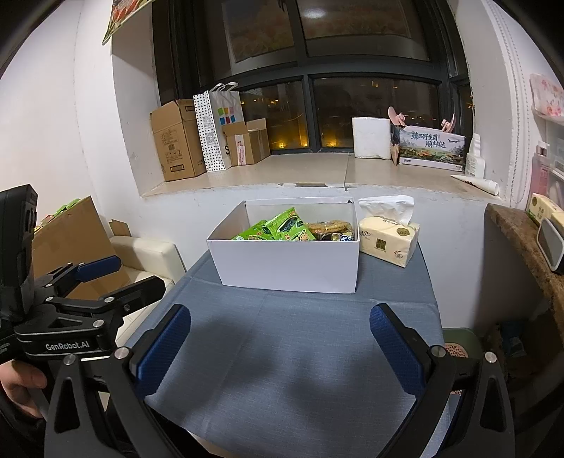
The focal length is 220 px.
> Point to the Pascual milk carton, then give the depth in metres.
No Pascual milk carton in this image
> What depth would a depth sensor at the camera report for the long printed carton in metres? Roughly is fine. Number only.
0.63
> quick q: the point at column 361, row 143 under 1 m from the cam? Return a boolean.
True
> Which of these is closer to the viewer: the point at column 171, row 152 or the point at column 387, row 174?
point at column 387, row 174
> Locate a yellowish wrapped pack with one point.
column 329, row 226
